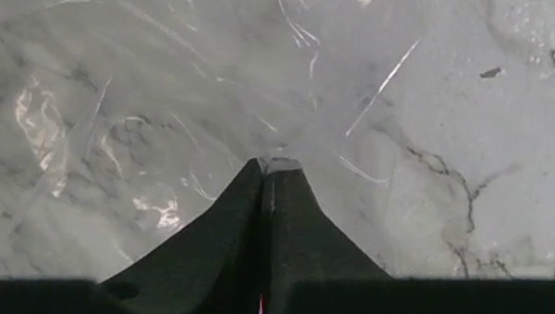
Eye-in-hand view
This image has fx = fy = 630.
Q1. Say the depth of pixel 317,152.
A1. approximately 7.9 inches

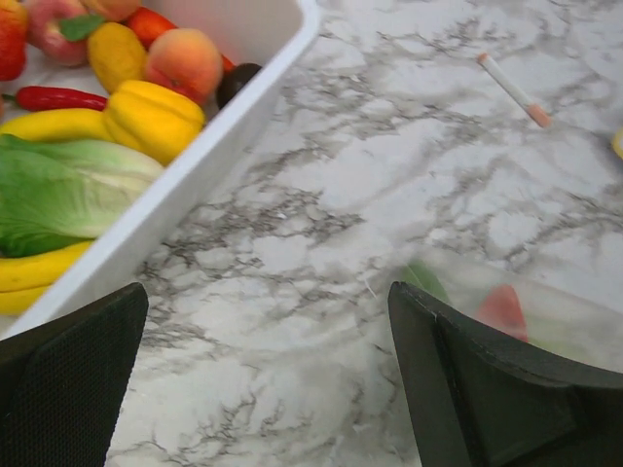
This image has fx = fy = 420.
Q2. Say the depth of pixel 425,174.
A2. approximately 19.6 inches

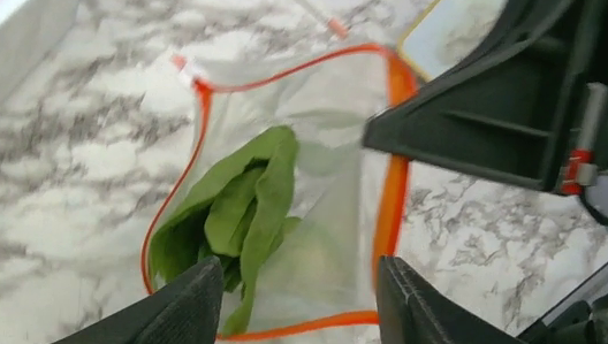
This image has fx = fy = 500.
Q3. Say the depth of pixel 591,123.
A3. approximately 8.3 inches

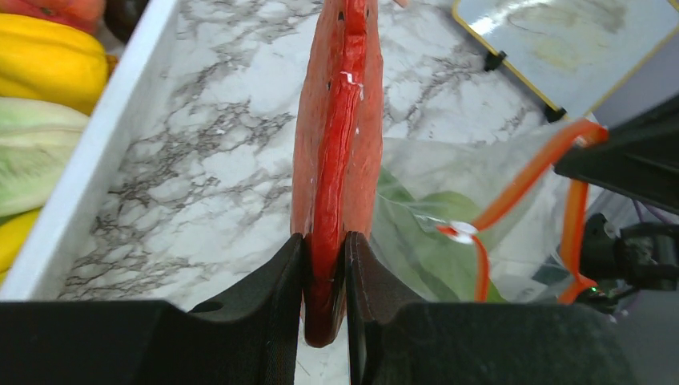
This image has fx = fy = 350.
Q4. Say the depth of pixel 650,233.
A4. approximately 18.0 inches

